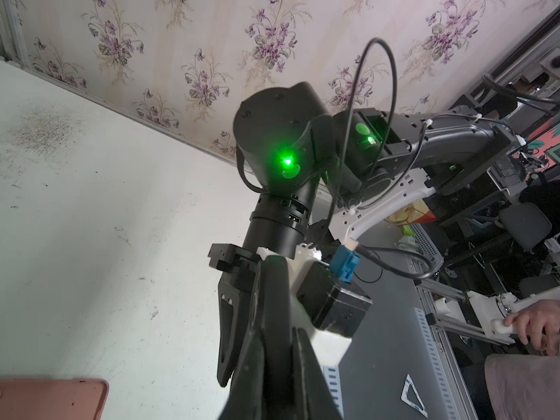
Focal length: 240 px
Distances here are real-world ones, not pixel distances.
Measured point to point, the point at (507, 49) and the point at (71, 247) are 0.962 m apart.
Measured point to point, the point at (459, 62) and the point at (119, 275) are 0.839 m apart.
Measured point to point, the point at (276, 37) and the point at (135, 116) are 0.447 m apart.
The point at (459, 62) has a depth from the camera of 0.560 m.
The estimated depth of the point at (197, 65) from the camera is 0.581 m.
The front-to-back separation from the point at (119, 275) back to the point at (135, 116) is 0.278 m.
